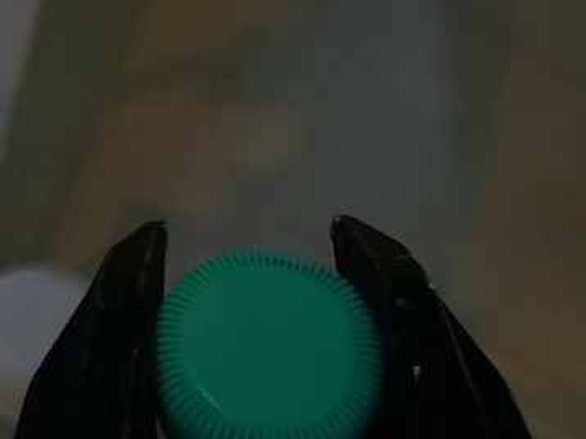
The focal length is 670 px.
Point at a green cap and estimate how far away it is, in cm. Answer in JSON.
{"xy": [269, 346], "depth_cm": 7.9}
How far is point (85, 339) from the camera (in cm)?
7.7
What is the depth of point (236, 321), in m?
0.081
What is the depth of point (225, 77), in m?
0.226
